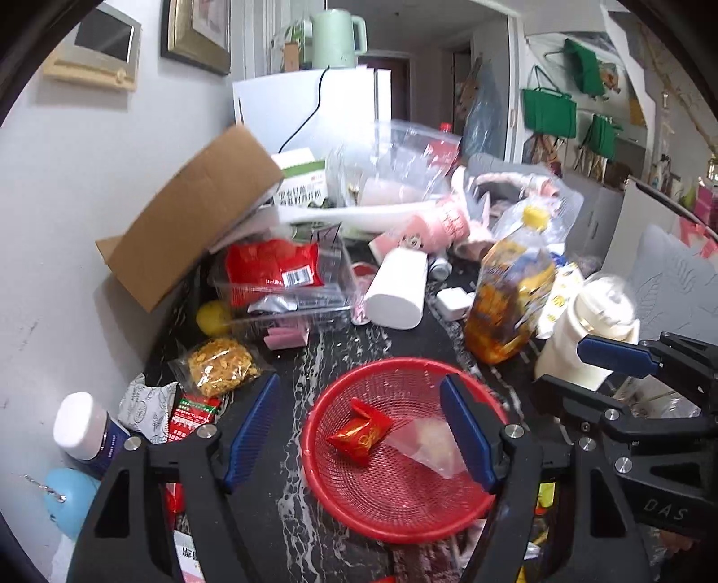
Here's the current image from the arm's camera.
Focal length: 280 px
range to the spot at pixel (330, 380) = 32.4 cm.
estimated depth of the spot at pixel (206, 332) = 35.3 cm.
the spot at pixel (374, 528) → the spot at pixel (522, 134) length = 209.9 cm.
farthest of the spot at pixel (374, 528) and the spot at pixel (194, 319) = The spot at pixel (194, 319).
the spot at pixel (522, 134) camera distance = 136.1 cm.
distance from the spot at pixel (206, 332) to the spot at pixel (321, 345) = 17.0 cm.
